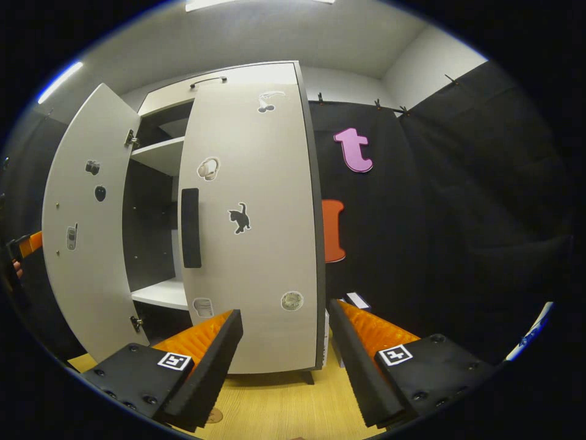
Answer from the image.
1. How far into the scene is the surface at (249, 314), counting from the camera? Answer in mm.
Approximately 327 mm
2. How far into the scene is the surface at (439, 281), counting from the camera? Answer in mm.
Approximately 735 mm
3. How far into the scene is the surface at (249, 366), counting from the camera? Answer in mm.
Approximately 309 mm
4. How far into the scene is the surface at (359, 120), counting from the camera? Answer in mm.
Approximately 951 mm
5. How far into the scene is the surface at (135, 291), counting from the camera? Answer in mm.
Approximately 392 mm
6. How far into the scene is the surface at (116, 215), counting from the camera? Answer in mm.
Approximately 350 mm
